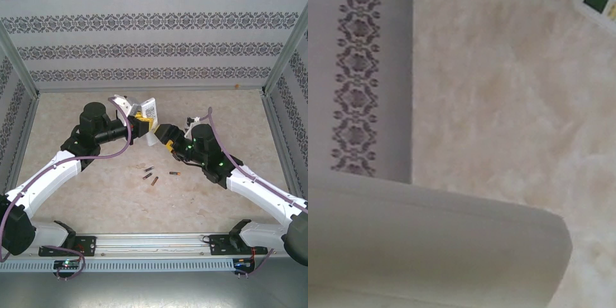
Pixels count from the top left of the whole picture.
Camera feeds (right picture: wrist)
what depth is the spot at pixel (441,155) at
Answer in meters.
0.65 m.
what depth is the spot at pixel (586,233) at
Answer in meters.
0.41 m.
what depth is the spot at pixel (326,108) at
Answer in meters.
0.75 m.
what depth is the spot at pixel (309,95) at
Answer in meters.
0.74 m.
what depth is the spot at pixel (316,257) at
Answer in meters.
0.09 m.
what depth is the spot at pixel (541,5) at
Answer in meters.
0.48 m.
